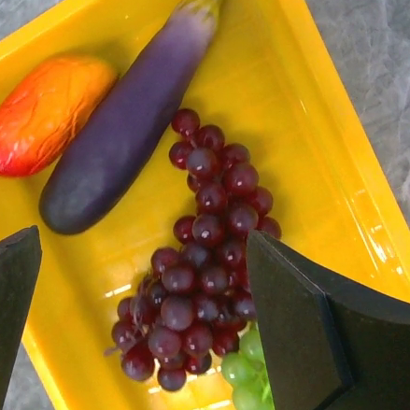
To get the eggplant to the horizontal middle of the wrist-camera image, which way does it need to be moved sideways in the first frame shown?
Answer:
right
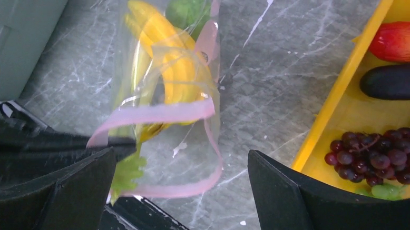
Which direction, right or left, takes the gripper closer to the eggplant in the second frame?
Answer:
right
